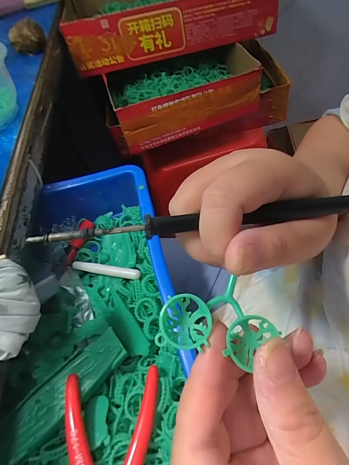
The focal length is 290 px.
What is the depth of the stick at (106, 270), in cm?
33.2
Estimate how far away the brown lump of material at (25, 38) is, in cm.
42.7
